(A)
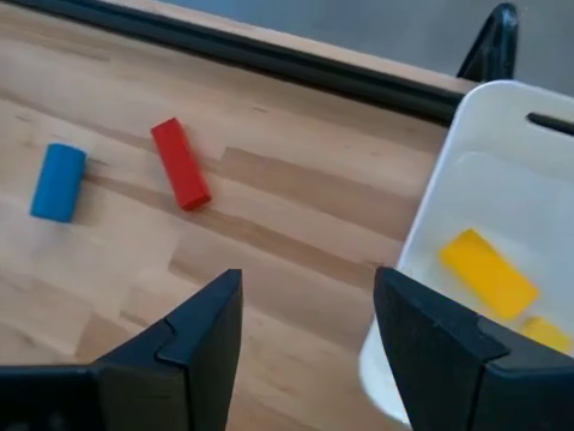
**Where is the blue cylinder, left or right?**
Left.

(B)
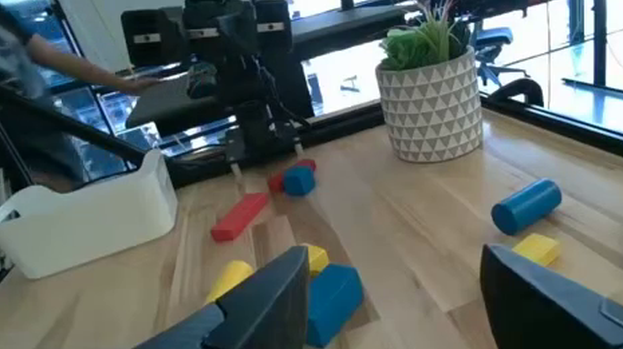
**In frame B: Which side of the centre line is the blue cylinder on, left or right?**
Right.

